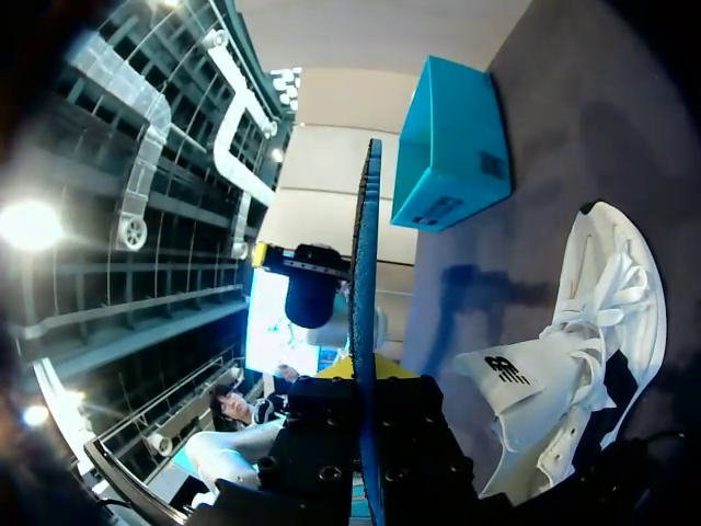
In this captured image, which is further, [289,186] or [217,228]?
[217,228]

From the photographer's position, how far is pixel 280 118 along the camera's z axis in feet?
17.461

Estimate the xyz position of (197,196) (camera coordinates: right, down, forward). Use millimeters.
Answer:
(-3926, -1698, 4145)

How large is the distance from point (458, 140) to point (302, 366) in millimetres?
1861

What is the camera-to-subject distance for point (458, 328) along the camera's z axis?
44.1cm

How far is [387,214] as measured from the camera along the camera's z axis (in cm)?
204.4

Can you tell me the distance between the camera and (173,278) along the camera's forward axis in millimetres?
4017

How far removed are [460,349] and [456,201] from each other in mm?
284

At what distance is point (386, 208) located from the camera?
2.077 metres

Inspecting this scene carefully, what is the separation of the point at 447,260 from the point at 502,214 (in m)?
0.241

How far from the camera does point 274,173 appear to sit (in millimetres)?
5759

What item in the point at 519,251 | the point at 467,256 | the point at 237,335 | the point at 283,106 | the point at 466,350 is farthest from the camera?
the point at 237,335

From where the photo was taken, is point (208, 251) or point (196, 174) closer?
point (196, 174)

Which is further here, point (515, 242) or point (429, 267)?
point (429, 267)

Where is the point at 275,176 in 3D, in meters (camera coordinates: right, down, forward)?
(-2.572, -2.631, 5.842)

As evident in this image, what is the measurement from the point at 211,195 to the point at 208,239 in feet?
3.787

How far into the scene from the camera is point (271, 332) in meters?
1.718

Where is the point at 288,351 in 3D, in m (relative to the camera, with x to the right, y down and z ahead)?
(-0.628, 0.666, 1.722)

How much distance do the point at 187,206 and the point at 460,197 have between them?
5660 mm

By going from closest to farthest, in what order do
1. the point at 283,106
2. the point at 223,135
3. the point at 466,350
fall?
the point at 466,350 < the point at 223,135 < the point at 283,106

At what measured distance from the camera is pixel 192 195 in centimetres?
395.9

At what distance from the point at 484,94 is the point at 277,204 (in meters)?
2.030

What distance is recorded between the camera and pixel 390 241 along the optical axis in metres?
1.941
